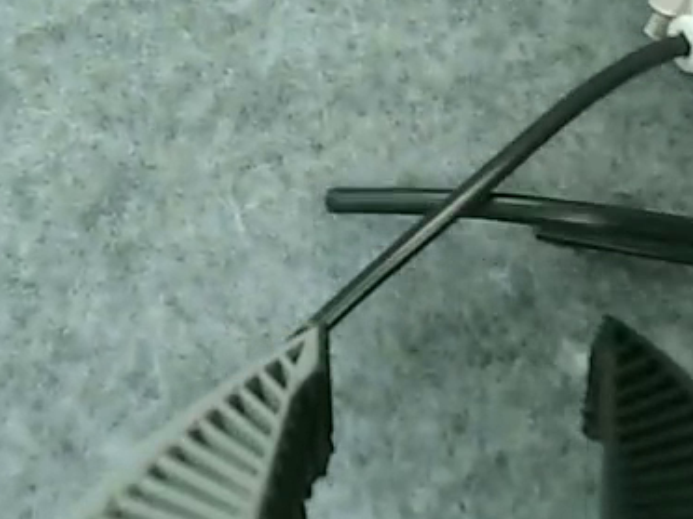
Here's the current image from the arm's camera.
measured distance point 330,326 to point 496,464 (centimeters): 4.3
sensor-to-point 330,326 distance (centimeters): 16.8
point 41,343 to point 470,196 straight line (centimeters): 9.2
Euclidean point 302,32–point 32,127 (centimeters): 6.2
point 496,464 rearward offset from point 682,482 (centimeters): 7.8
